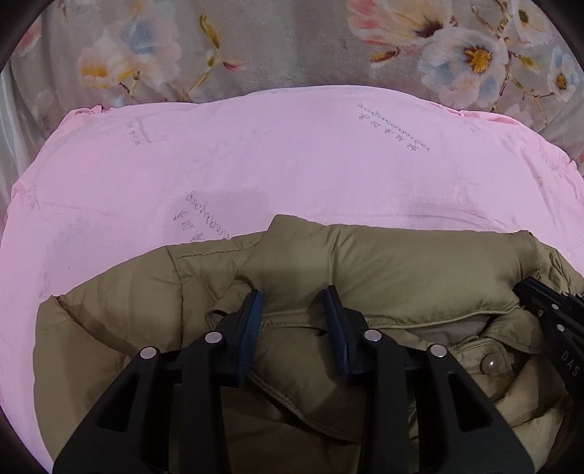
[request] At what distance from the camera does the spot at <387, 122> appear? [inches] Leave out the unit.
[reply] 9.3
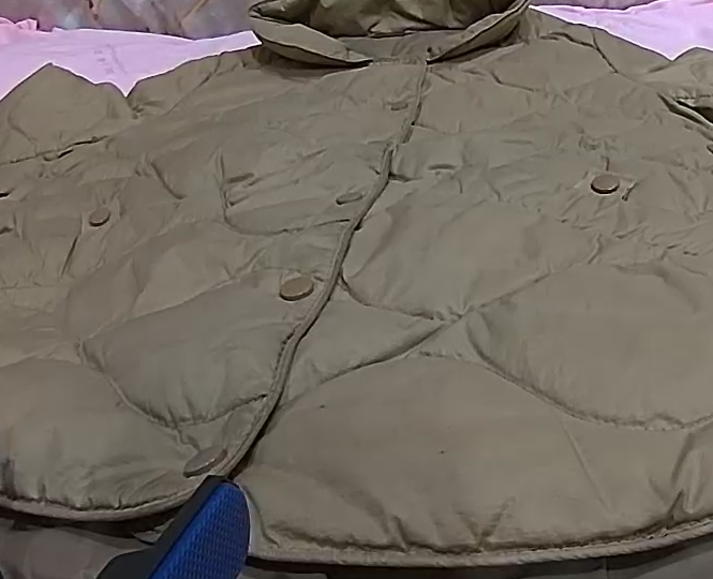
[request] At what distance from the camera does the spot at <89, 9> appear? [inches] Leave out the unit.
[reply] 31.0
